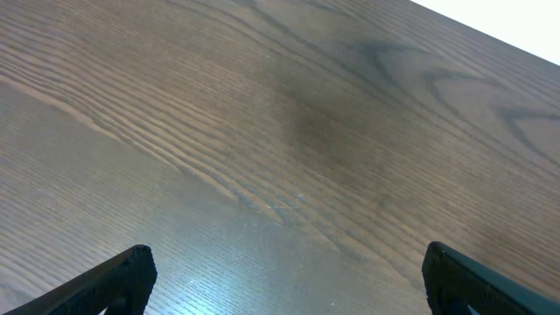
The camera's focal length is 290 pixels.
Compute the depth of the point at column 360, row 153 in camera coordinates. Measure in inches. About 13.8 inches.
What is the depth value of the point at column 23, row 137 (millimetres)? About 342 millimetres.
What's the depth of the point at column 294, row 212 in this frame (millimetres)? About 334 millimetres.
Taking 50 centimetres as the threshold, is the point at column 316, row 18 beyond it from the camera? Nope.
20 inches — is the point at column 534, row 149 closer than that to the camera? Yep.
